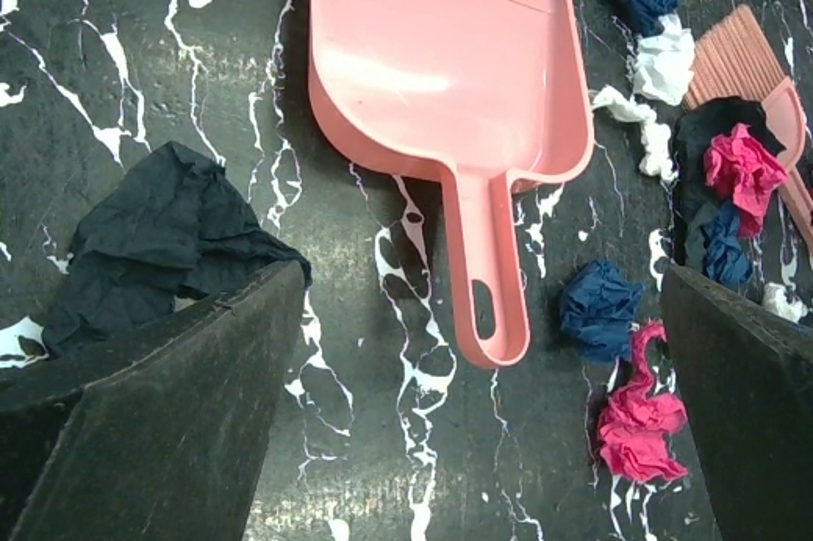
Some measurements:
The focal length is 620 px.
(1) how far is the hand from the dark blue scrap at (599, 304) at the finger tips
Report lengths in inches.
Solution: Measured from the fingertips, the dark blue scrap at (599, 304) is 6.0in away.
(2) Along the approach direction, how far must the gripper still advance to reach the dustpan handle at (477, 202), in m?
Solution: Ignoring sideways offset, the dustpan handle at (477, 202) is ahead of the fingertips along the gripper's pointing direction by 0.077m.
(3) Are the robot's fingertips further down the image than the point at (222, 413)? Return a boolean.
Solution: False.
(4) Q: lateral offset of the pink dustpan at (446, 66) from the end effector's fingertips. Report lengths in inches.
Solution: With respect to the gripper tips, the lateral displacement of the pink dustpan at (446, 66) is 0.7in to the left.
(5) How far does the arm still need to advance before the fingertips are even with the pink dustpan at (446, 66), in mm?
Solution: The approach depth from the fingertips to the pink dustpan at (446, 66) is about 154mm.
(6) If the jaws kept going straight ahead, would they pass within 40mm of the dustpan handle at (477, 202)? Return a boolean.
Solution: False
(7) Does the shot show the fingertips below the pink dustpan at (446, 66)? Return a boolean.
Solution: True.
